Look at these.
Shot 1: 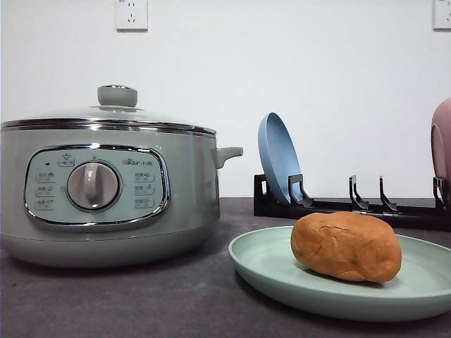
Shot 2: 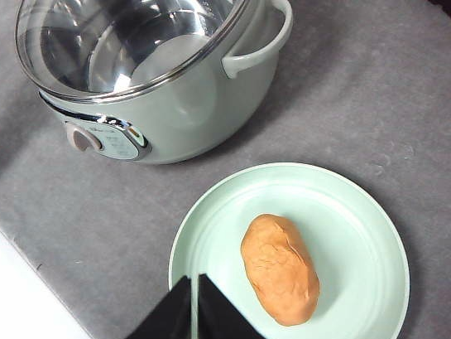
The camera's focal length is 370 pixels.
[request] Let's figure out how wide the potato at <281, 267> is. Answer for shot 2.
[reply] 5.3 cm
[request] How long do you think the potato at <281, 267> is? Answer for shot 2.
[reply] 9.2 cm
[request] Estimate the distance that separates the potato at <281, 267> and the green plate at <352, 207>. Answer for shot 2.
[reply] 9.2 cm
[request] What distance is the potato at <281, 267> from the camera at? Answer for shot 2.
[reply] 29.8 cm
